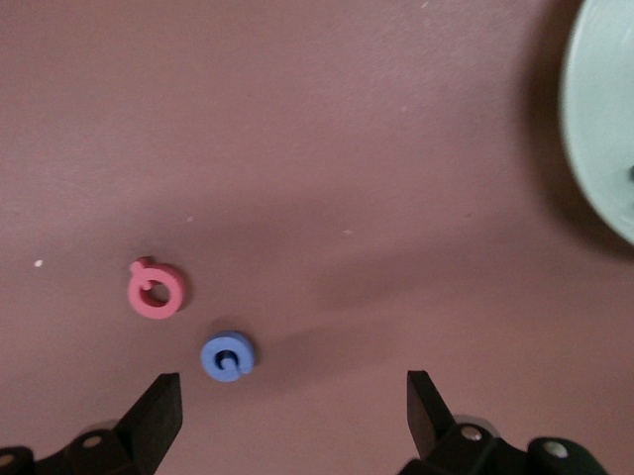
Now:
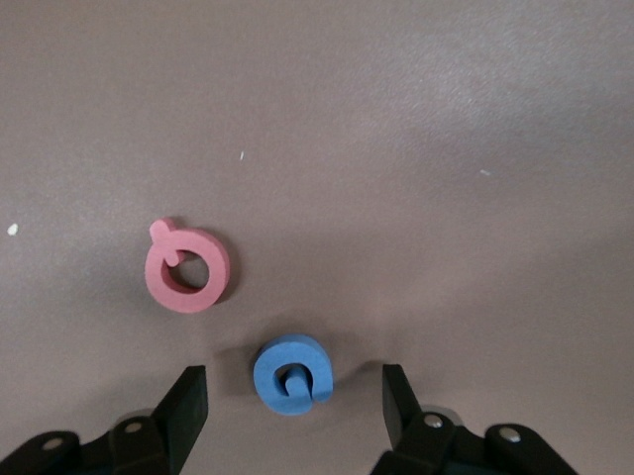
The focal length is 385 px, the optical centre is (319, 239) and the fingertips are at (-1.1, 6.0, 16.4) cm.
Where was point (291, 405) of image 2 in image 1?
[225, 375]
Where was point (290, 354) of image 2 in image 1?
[224, 345]
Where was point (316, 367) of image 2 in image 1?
[241, 352]
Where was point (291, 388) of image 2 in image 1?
[225, 365]
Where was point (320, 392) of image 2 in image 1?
[244, 367]
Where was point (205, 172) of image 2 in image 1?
[166, 229]
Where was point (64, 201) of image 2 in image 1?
[72, 245]
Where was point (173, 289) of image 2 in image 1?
[147, 304]
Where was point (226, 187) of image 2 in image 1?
[180, 238]
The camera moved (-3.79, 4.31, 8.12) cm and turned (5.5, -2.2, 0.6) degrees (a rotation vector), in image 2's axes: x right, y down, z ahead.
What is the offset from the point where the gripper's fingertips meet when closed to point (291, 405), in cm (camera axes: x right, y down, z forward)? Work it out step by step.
In image 1: (225, 375)
Lens distortion: small
Without the rotation = (225, 375) rotated by (-5.5, 2.2, -0.6) degrees = (239, 418)
Disparity in x = 239 - 291 = -52 px
Pixels from centre = 239 - 319 = -80 px
Depth = (focal length * move right - pixels from centre * move ahead) / disparity = (385 * (-3.79) - (-80) * 8.12) / (-52) = (-1459.15 - (-649.6)) / (-52) = -809.55 / (-52) = 15.6 cm
Right of the camera = (x - centre x) * depth / focal length = (291 - 319) * 15.6 / 385 = -1.1 cm
Down from the camera = (y - centre y) * depth / focal length = (405 - 239) * 15.6 / 385 = 6.7 cm
Offset = (right, down, depth) - fingertips = (-1.1, 6.7, 15.6) - (-1.1, 6.0, 16.4) = (0.0, 0.7, -0.8) cm
Between the fingers? yes
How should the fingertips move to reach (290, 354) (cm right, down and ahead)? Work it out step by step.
In image 1: (224, 345)
Lens distortion: small
Without the rotation = (224, 345) rotated by (-5.5, 2.2, -0.6) degrees = (238, 386)
Disparity in x = 238 - 290 = -52 px
Pixels from centre = 238 - 319 = -81 px
Depth = (focal length * move right - pixels from centre * move ahead) / disparity = (385 * (-3.79) - (-81) * 8.12) / (-52) = (-1459.15 - (-657.72)) / (-52) = -801.43 / (-52) = 15.4 cm
Right of the camera = (x - centre x) * depth / focal length = (290 - 319) * 15.4 / 385 = -1.2 cm
Down from the camera = (y - centre y) * depth / focal length = (354 - 239) * 15.4 / 385 = 4.6 cm
Offset = (right, down, depth) - fingertips = (-1.2, 4.6, 15.4) - (-1.1, 6.0, 16.4) = (-0.1, -1.4, -1.0) cm
Between the fingers? maybe
